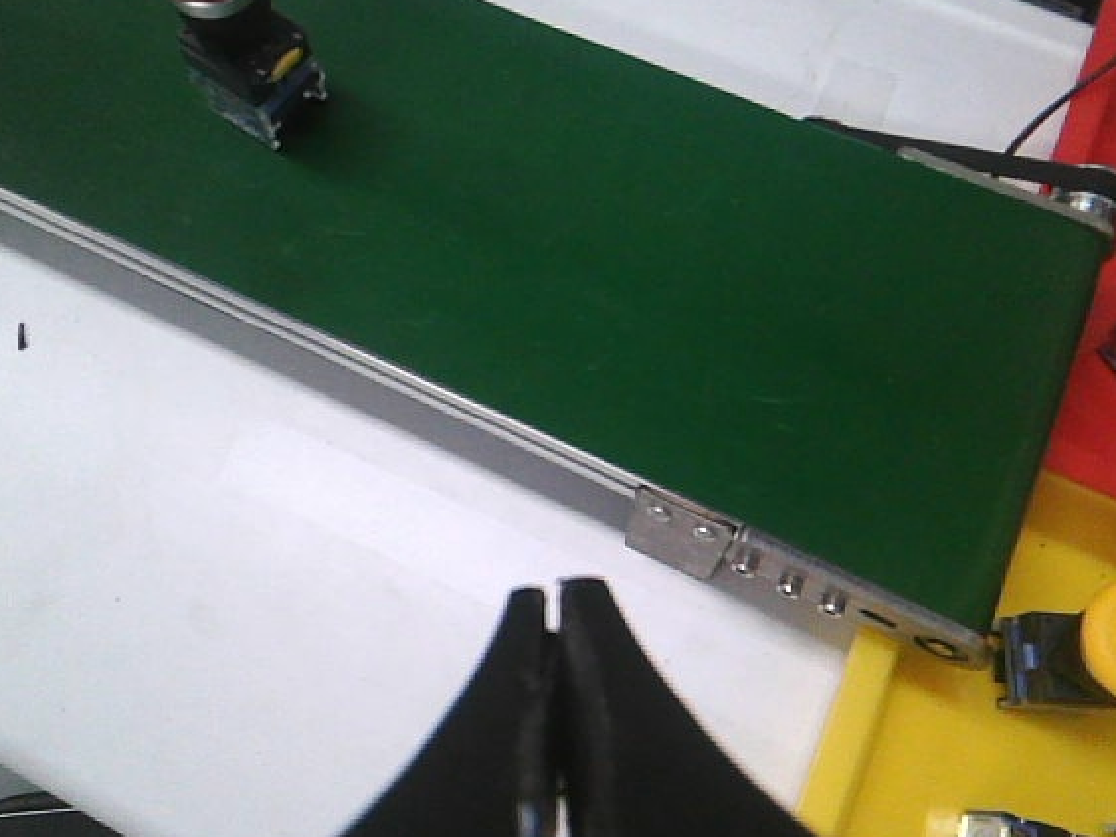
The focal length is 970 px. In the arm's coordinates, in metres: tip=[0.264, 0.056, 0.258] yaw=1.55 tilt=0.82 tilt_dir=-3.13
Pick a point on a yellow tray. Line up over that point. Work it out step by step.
Yellow tray: pixel (913, 776)
Spot straight below the gripper: (593, 786)
Error right in the image ~ 0.107 m
Error up in the image ~ 0.006 m
Image right, in the arm's axes = (cos(yaw), sin(yaw)) = (cos(1.55), sin(1.55)) = (0.021, 1.000)
Image up, in the arm's axes = (-sin(yaw), cos(yaw)) = (-1.000, 0.021)
Move = error right * image right + error up * image up = 0.107 * (0.021, 1.000) + 0.006 * (-1.000, 0.021) = (-0.004, 0.107) m
New position = tip + move = (0.264, 0.056) + (-0.004, 0.107) = (0.260, 0.163) m
Distance to move = sqrt((-0.004)**2 + 0.107**2) = 0.107 m
Lined up before the move (within 0.02 m)? 0.107 >= 0.02, so no
